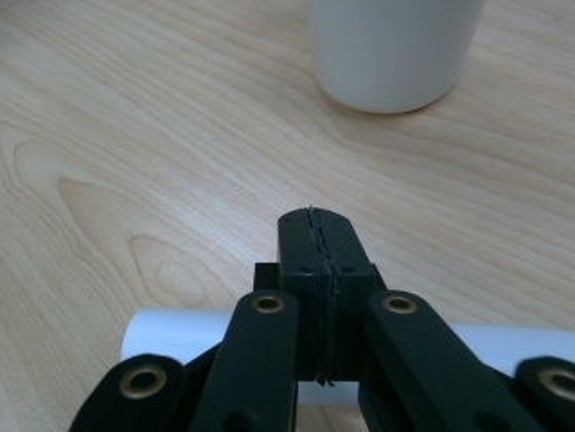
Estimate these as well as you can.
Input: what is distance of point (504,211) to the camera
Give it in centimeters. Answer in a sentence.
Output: Point (504,211) sits 14.7 centimetres from the camera.
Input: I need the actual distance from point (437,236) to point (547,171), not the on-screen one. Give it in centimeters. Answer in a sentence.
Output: Point (547,171) lies at a distance from point (437,236) of about 5.2 centimetres.
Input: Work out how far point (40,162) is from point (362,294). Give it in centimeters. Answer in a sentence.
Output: Between point (40,162) and point (362,294), the distance is 18.5 centimetres.
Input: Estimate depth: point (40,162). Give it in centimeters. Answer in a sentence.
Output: Measured from the camera, point (40,162) is 19.3 centimetres away.
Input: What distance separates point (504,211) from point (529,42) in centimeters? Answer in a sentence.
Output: From point (504,211) to point (529,42) it is 10.0 centimetres.
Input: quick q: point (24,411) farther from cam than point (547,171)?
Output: No.
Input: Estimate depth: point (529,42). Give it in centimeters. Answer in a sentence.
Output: Point (529,42) is at a depth of 19.1 centimetres.
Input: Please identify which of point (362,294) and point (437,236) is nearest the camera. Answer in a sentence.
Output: From the camera's viewpoint, the closer of point (362,294) and point (437,236) is point (362,294).
